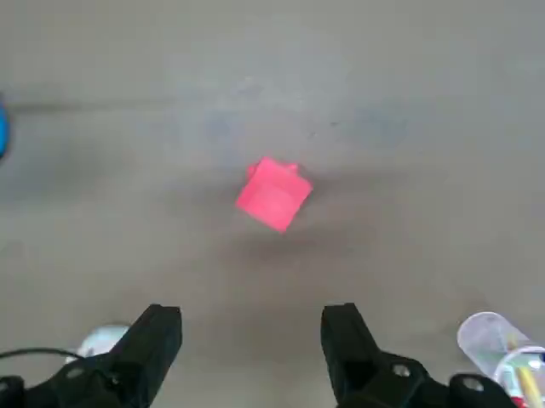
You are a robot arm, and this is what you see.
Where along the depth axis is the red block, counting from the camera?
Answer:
About 13.9 in.
